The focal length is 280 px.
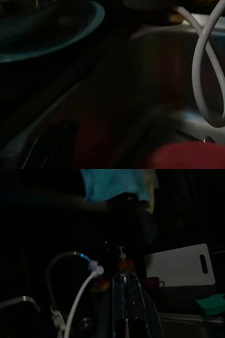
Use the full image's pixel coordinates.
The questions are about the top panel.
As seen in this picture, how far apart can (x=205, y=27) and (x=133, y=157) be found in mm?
256

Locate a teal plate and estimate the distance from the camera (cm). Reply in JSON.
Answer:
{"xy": [29, 35], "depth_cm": 37.3}

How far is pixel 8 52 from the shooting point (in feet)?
1.187

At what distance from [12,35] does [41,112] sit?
0.113 m

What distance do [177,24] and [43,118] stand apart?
24.3cm

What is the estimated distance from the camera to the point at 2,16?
33.0 cm

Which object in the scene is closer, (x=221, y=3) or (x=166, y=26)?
(x=221, y=3)

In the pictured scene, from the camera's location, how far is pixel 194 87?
308 mm

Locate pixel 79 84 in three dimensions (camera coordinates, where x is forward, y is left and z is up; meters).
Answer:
(0.338, 0.039, 0.001)

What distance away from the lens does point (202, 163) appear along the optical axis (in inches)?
15.27

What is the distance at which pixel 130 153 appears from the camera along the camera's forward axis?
1.491 ft

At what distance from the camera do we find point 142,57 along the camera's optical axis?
431 millimetres

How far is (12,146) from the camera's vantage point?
28.1 centimetres

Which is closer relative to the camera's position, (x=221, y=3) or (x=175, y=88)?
(x=221, y=3)

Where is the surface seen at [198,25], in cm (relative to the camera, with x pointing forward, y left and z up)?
(37.2, -11.7, 8.1)

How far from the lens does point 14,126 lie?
0.283m

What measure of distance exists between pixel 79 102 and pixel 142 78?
145 millimetres
